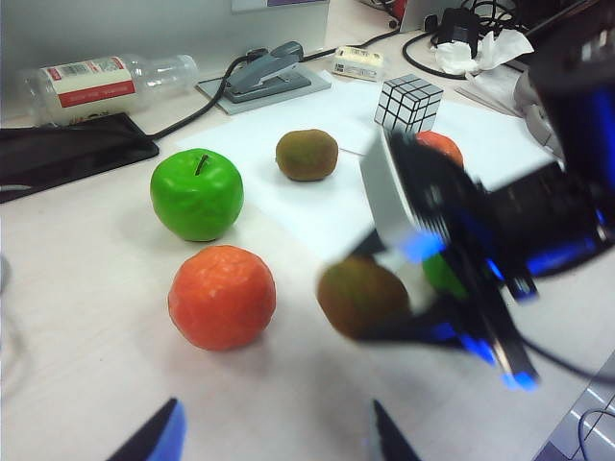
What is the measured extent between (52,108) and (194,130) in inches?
5.93

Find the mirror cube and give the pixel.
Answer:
[408,102]

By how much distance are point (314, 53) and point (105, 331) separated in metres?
0.579

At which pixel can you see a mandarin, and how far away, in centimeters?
(221, 298), 28.8 centimeters

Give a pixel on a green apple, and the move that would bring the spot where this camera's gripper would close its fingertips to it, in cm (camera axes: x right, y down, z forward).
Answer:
(196, 194), offset (-9.0, -6.9, 26.8)

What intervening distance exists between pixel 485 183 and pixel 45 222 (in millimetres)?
478

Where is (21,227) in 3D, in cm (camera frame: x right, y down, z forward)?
(-26.6, -0.4, 39.7)

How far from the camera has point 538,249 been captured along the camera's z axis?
236mm

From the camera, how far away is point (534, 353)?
14.49 inches

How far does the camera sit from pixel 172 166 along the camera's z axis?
37.7 cm

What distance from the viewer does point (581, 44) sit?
7.76 inches

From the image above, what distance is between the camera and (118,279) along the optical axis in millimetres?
370

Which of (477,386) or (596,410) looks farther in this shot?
(596,410)

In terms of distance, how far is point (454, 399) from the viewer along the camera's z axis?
331 mm

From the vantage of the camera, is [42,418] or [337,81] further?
[337,81]

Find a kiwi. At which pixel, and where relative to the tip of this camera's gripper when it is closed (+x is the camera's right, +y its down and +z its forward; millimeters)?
(307,155), offset (1, -120, 369)

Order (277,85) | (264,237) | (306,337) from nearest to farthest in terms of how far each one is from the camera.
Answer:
(306,337) → (264,237) → (277,85)

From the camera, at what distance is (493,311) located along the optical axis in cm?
23.5

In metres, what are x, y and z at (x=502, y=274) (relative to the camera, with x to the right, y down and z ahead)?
(0.105, 0.024, 0.247)

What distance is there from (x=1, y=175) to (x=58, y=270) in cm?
13.6

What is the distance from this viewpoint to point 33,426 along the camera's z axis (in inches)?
11.01
